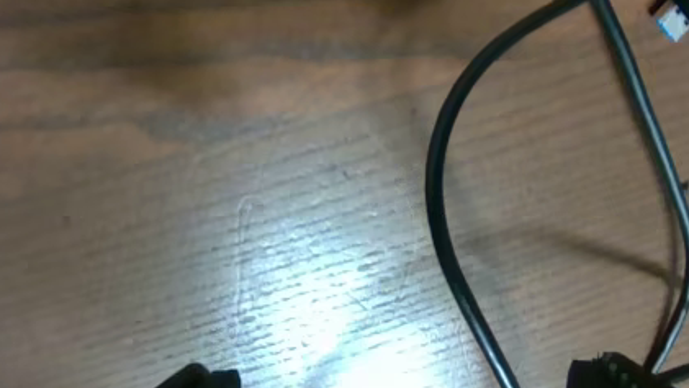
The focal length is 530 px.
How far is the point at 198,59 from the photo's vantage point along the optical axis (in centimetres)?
14.7

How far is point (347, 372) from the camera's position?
0.184 m

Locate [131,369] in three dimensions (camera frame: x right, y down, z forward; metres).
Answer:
(-0.066, 0.055, 0.172)

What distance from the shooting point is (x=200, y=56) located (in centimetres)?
14.7

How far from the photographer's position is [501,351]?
18.7 cm

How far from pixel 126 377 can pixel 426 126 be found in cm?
12.2

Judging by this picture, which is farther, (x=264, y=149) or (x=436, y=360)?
(x=436, y=360)

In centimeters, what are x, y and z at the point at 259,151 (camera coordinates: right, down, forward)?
(-2.4, -1.2, 15.7)

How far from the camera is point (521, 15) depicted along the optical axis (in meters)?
0.154

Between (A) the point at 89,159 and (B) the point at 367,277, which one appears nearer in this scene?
(A) the point at 89,159

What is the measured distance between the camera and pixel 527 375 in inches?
7.70

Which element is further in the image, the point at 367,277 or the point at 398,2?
the point at 367,277

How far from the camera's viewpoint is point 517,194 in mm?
172

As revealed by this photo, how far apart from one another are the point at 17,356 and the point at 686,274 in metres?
0.228

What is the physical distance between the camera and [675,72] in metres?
0.165

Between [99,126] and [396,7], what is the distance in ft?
0.286

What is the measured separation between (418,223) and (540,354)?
75 millimetres

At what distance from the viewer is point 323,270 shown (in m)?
0.171

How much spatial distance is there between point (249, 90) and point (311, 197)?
0.117 ft

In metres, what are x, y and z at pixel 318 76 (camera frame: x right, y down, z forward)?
(-0.007, -0.033, 0.152)

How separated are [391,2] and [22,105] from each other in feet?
0.331
